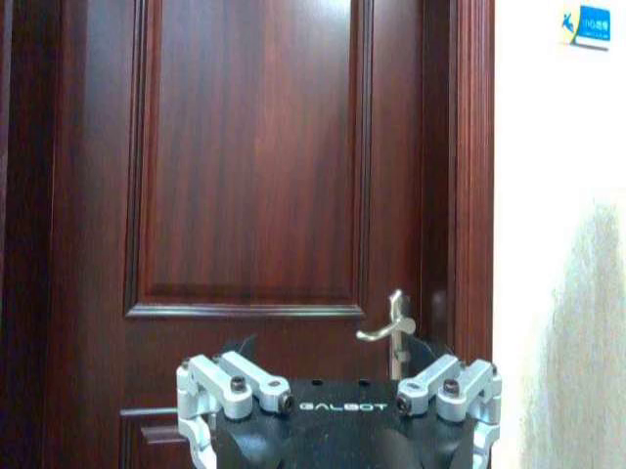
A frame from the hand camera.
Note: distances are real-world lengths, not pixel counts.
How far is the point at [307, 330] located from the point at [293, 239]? That's roughly 5.2 inches.
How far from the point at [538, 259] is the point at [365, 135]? It comes to 14.5 inches.
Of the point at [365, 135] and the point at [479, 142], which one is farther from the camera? That would be the point at [365, 135].
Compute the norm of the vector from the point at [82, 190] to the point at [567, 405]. Somewhere around 36.1 inches.
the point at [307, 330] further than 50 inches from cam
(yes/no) no
